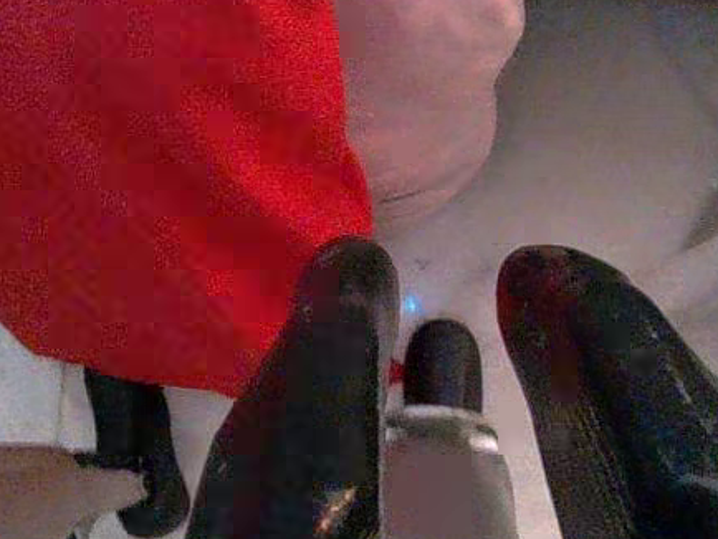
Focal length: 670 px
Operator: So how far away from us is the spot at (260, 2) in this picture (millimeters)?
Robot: About 198 millimeters.
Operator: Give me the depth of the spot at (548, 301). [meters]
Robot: About 0.084 meters.
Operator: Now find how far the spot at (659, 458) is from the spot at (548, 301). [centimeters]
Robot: About 2.8 centimeters.
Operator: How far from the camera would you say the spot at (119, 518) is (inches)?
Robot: About 24.9 inches.
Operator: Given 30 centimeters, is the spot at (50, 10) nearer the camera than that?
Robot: Yes.
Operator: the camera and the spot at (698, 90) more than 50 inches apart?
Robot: No.
